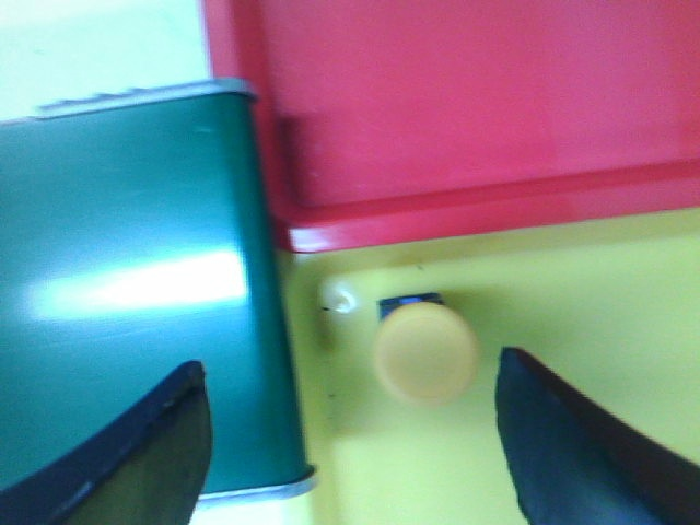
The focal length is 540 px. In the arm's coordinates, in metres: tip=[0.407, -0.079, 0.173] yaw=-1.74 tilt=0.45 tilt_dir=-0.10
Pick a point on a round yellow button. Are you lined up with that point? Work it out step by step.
Round yellow button: at (426, 352)
Where the gripper would land: (366, 358)
Error right in the picture ≈ 0.021 m
Error up in the picture ≈ 0.002 m
Picture right, in the arm's axes = (cos(yaw), sin(yaw)) = (cos(-1.74), sin(-1.74)) = (-0.168, -0.986)
Picture up, in the arm's axes = (-sin(yaw), cos(yaw)) = (0.986, -0.168)
Move = error right × picture right + error up × picture up = 0.021 × (-0.168, -0.986) + 0.002 × (0.986, -0.168) = (-0.002, -0.021) m
Goal = tip + move = (0.407, -0.079) + (-0.002, -0.021) = (0.405, -0.100) m
Distance to move = √((-0.002)² + (-0.021)²) = 0.021 m
Lined up (within 0.02 m)? 0.021 ≥ 0.02, so no
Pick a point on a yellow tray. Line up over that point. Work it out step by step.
Yellow tray: at (591, 296)
Where the gripper would land: (366, 358)
Error right in the picture ≈ 0.108 m
Error up in the picture ≈ 0.020 m
Picture right, in the arm's axes = (cos(yaw), sin(yaw)) = (cos(-1.74), sin(-1.74)) = (-0.168, -0.986)
Picture up, in the arm's axes = (-sin(yaw), cos(yaw)) = (0.986, -0.168)
Move = error right × picture right + error up × picture up = 0.108 × (-0.168, -0.986) + 0.020 × (0.986, -0.168) = (0.002, -0.110) m
Goal = tip + move = (0.407, -0.079) + (0.002, -0.110) = (0.409, -0.189) m
Distance to move = √(0.002² + (-0.110)²) = 0.110 m
Lined up to begin with (within 0.02 m)? 0.110 ≥ 0.02, so no
